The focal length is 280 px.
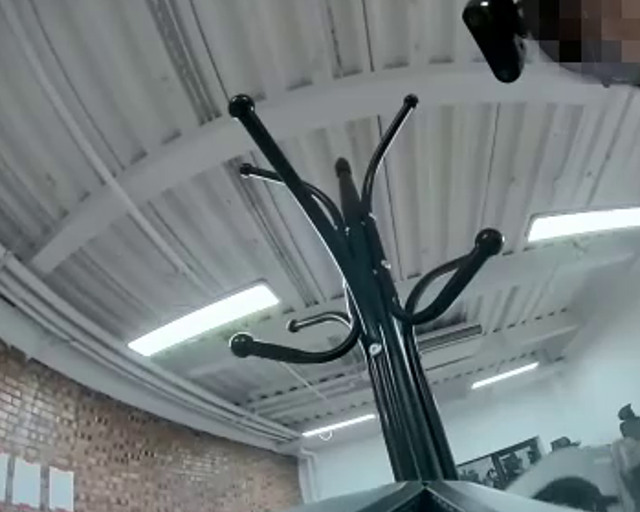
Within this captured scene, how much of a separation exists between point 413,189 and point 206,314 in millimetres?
1597

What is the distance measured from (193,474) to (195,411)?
2.379ft

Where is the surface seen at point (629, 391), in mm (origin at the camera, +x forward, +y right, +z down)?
(1849, 4069, 1550)

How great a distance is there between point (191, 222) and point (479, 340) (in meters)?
3.23

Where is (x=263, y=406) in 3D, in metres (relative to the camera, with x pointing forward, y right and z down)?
(3.604, -0.902, 2.002)

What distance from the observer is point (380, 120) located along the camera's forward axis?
1667 mm

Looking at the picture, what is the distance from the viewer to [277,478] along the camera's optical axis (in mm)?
3886

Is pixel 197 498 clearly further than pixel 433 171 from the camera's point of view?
Yes

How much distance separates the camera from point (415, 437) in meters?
0.16

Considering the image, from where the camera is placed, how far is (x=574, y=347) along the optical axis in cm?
317.6

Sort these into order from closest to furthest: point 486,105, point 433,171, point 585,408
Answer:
1. point 486,105
2. point 433,171
3. point 585,408

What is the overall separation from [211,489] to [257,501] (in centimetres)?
97.6

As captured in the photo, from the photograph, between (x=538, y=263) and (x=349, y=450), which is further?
(x=349, y=450)

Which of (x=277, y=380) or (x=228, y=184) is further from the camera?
(x=277, y=380)

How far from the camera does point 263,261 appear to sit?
2331mm

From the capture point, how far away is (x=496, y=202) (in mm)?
2035

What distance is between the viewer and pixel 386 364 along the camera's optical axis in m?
0.21

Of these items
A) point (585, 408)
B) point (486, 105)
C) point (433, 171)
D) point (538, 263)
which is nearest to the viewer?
point (486, 105)

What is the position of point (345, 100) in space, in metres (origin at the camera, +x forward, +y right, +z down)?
(1.405, 0.087, -0.779)

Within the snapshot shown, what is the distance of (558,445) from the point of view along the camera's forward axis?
8.299 feet

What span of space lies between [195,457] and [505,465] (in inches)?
201.41

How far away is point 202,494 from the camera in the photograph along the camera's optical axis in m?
2.52

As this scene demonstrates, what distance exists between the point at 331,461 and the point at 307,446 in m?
0.52
